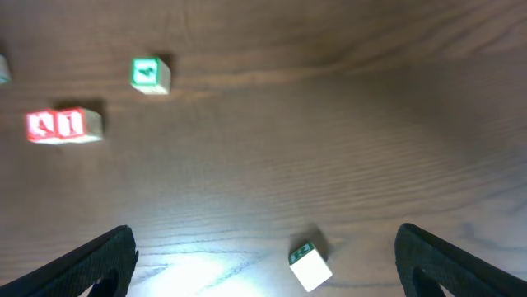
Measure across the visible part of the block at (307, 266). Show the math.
True size ≈ 3.1 cm
Opposite edges: (295, 276), (322, 257)
Size in pixels = √((322 - 295)² + (276 - 257)²) = 33 px
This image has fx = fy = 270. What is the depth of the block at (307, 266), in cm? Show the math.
Depth = focal length × true size / size in pixels = 270 × 3.1 / 33 = 25.4 cm
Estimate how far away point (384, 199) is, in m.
0.289
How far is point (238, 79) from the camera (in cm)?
30.3
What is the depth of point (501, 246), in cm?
28.1
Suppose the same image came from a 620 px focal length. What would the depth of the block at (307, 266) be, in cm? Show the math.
Depth = focal length × true size / size in pixels = 620 × 3.1 / 33 = 58.2 cm
